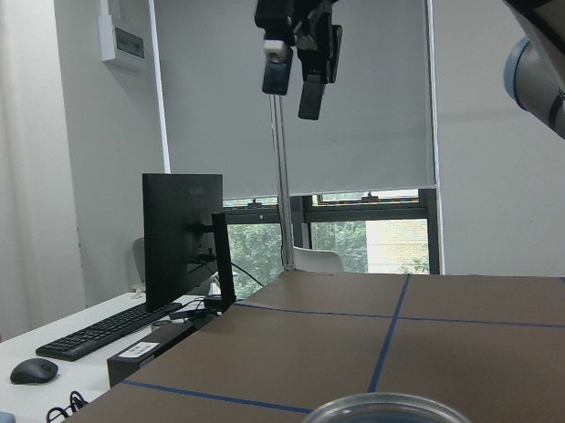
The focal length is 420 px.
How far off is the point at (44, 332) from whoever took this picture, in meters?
Approximately 1.288 m.
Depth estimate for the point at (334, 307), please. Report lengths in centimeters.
Approximately 103.0 cm.
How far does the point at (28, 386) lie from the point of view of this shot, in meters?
Approximately 0.944 m.
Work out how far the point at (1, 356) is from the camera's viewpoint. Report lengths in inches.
Approximately 44.3 in.
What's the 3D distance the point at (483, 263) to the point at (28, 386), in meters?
Approximately 1.891 m.
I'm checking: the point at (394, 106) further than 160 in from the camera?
No.
